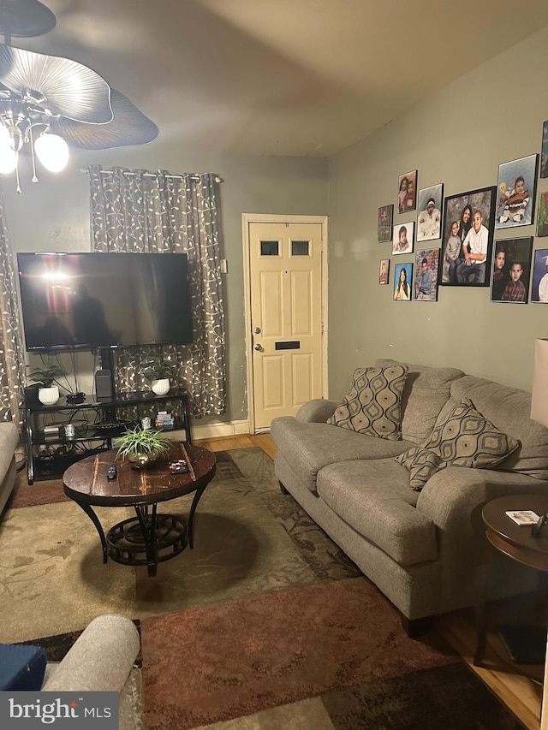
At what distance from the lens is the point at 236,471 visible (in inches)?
162

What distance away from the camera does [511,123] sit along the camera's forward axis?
281 cm

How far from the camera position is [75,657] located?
3.97 ft

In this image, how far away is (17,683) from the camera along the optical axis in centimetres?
103

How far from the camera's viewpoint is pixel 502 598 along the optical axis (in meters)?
2.35

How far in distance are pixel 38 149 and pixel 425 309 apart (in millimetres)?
2650

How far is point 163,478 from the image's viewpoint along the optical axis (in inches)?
102

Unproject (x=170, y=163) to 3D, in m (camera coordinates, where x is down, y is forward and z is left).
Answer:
(-1.85, 4.56, 0.94)

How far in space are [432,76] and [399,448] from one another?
232 cm

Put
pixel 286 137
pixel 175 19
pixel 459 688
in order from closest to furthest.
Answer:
pixel 459 688, pixel 175 19, pixel 286 137

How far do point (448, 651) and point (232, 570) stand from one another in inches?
44.3

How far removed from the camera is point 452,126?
3270 mm

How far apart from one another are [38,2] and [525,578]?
3.38 meters

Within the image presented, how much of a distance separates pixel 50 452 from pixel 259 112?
10.8 ft

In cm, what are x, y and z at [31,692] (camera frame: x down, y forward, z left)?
(69, 105, 51)

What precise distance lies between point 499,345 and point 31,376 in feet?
11.9

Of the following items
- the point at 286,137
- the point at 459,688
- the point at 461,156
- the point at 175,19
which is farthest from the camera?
the point at 286,137

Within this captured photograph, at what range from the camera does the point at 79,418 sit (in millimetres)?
4512

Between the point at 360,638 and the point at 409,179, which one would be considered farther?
the point at 409,179

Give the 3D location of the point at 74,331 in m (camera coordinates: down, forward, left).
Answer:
(-0.28, 4.21, 1.69)

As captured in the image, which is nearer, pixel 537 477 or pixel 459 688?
pixel 459 688

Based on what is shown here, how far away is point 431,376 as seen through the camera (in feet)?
10.7

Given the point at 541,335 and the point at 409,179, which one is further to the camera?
the point at 409,179
